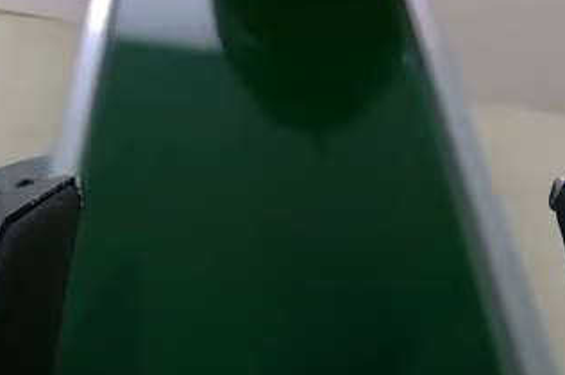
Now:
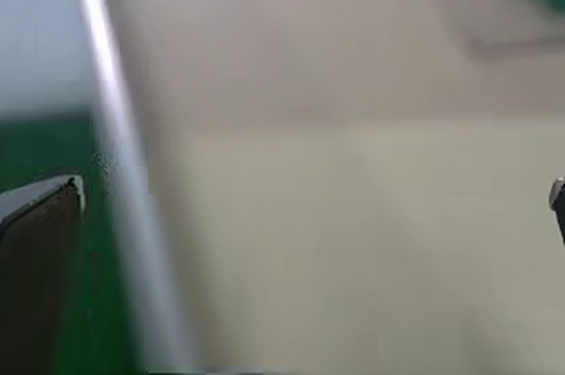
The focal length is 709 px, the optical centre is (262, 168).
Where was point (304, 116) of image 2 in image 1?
out of view
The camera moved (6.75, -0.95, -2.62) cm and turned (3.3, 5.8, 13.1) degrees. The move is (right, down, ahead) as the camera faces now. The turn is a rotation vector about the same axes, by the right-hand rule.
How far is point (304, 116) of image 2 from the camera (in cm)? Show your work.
Match in image 1: out of view, so can't triangulate
Depth: about 30.6 cm
